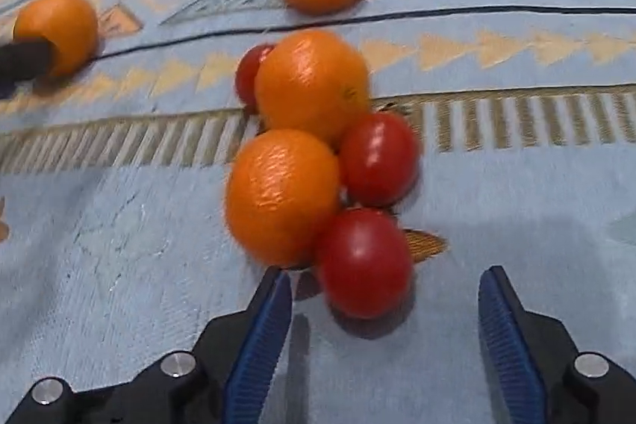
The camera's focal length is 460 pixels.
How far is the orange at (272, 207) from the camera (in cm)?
13.4
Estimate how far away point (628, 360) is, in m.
0.113
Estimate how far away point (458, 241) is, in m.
0.147
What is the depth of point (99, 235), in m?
0.162
